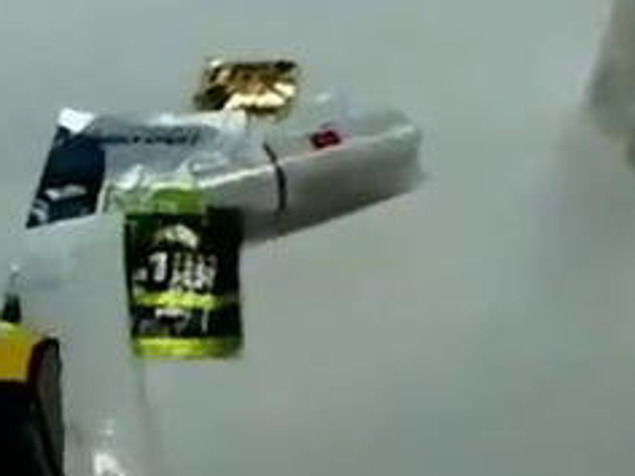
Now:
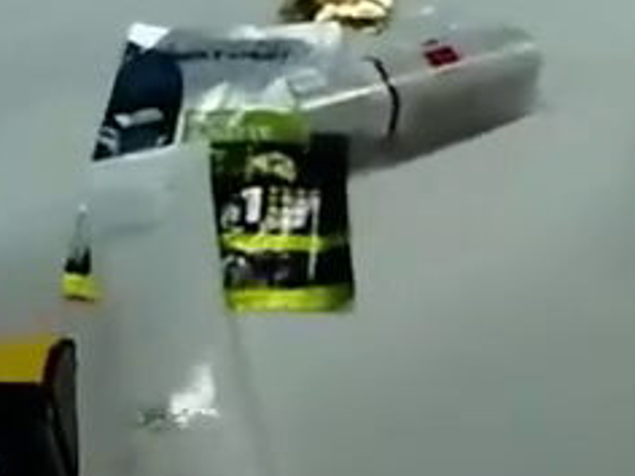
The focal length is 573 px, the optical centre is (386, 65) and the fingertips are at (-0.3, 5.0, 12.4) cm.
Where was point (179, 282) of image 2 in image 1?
[95, 330]
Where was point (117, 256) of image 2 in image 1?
[43, 308]
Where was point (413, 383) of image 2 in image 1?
[291, 419]
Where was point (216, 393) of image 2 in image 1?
[121, 419]
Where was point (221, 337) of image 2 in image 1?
[129, 377]
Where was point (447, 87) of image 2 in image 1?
[328, 167]
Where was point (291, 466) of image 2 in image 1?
out of view
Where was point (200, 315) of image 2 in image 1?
[111, 358]
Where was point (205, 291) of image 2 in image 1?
[117, 338]
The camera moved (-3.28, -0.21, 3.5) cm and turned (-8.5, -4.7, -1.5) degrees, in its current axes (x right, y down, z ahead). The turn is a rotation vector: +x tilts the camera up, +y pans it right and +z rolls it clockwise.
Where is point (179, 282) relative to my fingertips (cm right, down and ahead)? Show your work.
In image 1: (95, 330)
Lens distortion: too large to triangulate
Depth by eye ≈ 19.0 cm
Right of the camera ≈ -7.6 cm
Down from the camera ≈ 8.0 cm
Offset = (right, down, depth) − fingertips = (-7.6, 8.0, 19.0) − (-0.3, 5.0, 12.4) = (-7.3, 3.0, 6.6) cm
Between the fingers? no
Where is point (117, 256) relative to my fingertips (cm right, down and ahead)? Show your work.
In image 1: (43, 308)
Lens distortion: too large to triangulate
Depth by eye ≈ 19.5 cm
Right of the camera ≈ -10.4 cm
Down from the camera ≈ 7.4 cm
Offset = (right, down, depth) − fingertips = (-10.4, 7.4, 19.5) − (-0.3, 5.0, 12.4) = (-10.1, 2.4, 7.1) cm
Between the fingers? no
